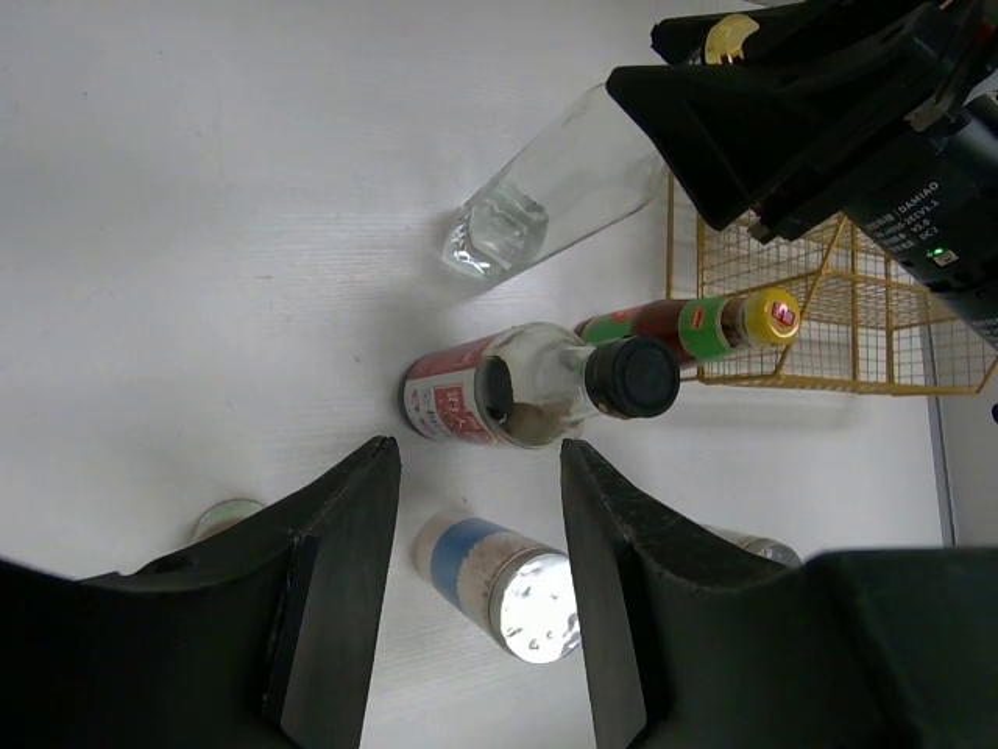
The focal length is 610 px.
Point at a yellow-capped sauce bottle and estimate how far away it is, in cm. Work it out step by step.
Location: (708, 328)
Edge pixels: (685, 300), (692, 367)
Apparent size = sqrt((692 - 685)^2 + (367 - 300)^2) = 67 px
Actual size ≈ 4.3 cm
Distance = focal length * actual size / apparent size = 610 * 4.3 / 67 = 39.1 cm
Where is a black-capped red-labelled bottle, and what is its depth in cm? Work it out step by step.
Location: (524, 386)
Edge pixels: (522, 326), (554, 442)
Apparent size = sqrt((554 - 522)^2 + (442 - 326)^2) = 120 px
Actual size ≈ 5.8 cm
Distance = focal length * actual size / apparent size = 610 * 5.8 / 120 = 29.5 cm
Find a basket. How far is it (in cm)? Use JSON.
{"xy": [878, 334], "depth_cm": 66.4}
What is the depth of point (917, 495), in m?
0.684
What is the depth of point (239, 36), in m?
0.405
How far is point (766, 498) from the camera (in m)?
0.586
